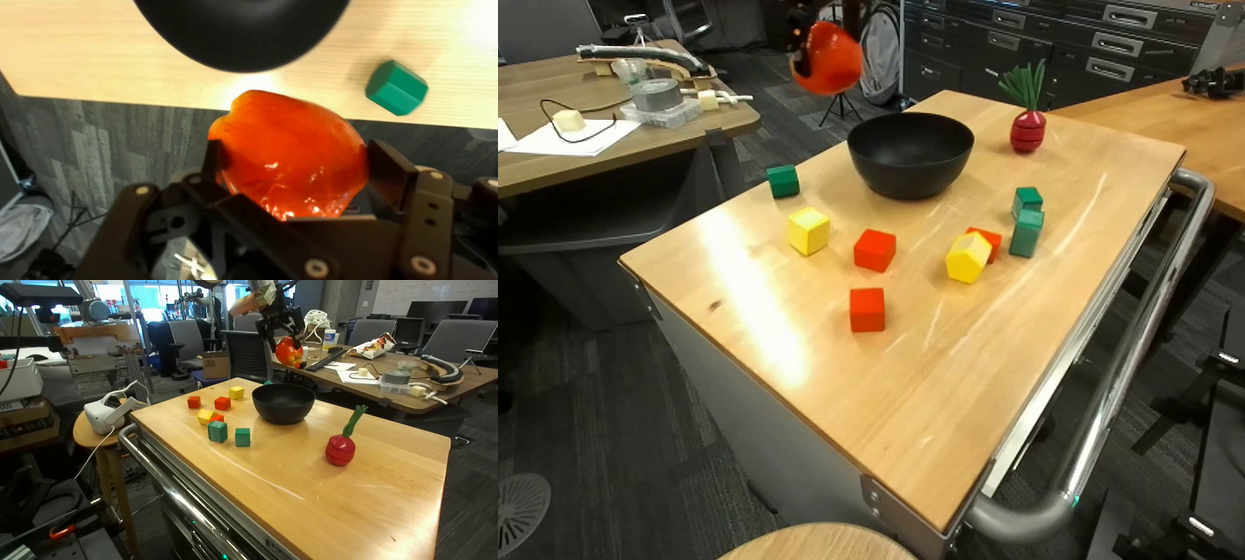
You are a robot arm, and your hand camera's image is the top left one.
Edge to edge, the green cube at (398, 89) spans 2 inches.
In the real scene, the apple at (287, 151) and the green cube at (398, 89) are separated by 7 inches, point to point.
